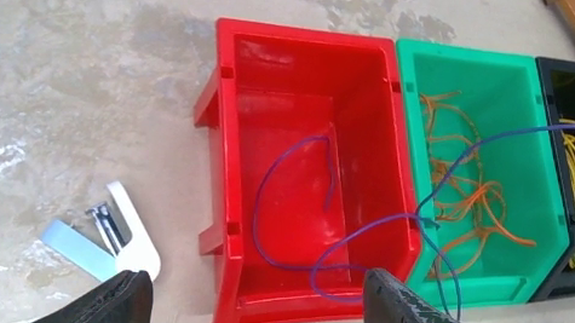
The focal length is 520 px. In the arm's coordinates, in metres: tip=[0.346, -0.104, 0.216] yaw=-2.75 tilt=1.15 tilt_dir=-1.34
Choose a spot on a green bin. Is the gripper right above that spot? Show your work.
Green bin: at (494, 79)
Going straight down, the gripper lands at: (160, 318)
Offset right in the picture ≈ 0.226 m
Offset up in the picture ≈ 0.176 m
Picture right, in the arm's axes = (cos(yaw), sin(yaw)) = (cos(-2.75), sin(-2.75)) = (-0.924, -0.382)
Picture up, in the arm's axes = (-sin(yaw), cos(yaw)) = (0.382, -0.924)
Move = offset right × picture right + offset up × picture up = 0.226 × (-0.924, -0.382) + 0.176 × (0.382, -0.924) = (-0.142, -0.249) m
Goal = tip + move = (0.346, -0.104) + (-0.142, -0.249) = (0.204, -0.353) m
Distance to move = √((-0.142)² + (-0.249)²) = 0.287 m
Lined up (within 0.02 m)? 0.287 ≥ 0.02, so no
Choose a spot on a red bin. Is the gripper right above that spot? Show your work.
Red bin: at (305, 82)
Going straight down, the gripper lands at: (160, 318)
Offset right in the picture ≈ 0.088 m
Offset up in the picture ≈ 0.167 m
Picture right, in the arm's axes = (cos(yaw), sin(yaw)) = (cos(-2.75), sin(-2.75)) = (-0.924, -0.382)
Picture up, in the arm's axes = (-sin(yaw), cos(yaw)) = (0.382, -0.924)
Move = offset right × picture right + offset up × picture up = 0.088 × (-0.924, -0.382) + 0.167 × (0.382, -0.924) = (-0.018, -0.188) m
Goal = tip + move = (0.346, -0.104) + (-0.018, -0.188) = (0.328, -0.292) m
Distance to move = √((-0.018)² + (-0.188)²) = 0.189 m
Lined up (within 0.02 m)? 0.189 ≥ 0.02, so no
